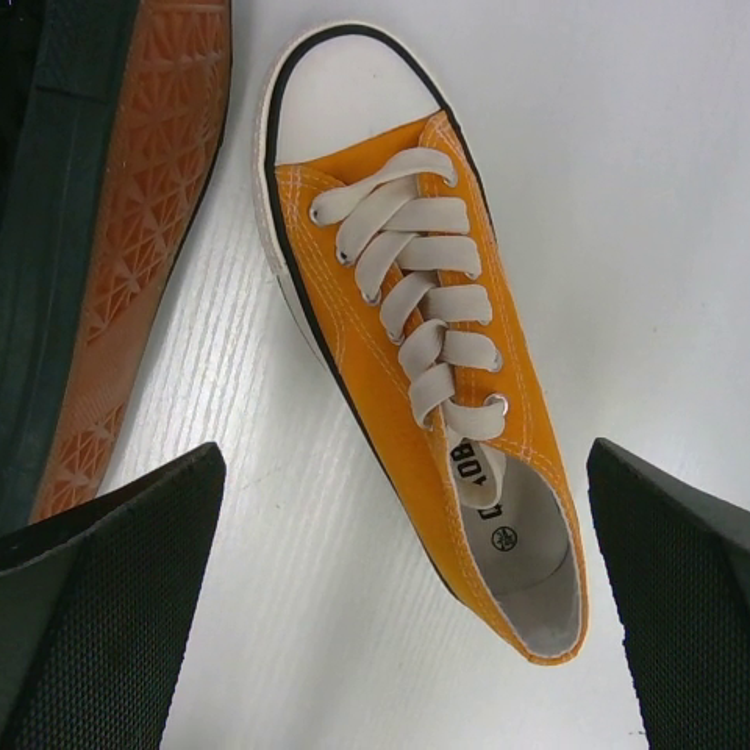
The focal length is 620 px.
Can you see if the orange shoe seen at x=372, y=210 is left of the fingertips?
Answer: Yep
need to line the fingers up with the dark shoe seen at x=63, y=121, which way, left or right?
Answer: Left
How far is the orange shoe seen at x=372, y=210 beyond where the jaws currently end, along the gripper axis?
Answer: 9.9 cm
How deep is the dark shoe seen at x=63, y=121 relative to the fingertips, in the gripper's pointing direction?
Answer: 7.3 cm
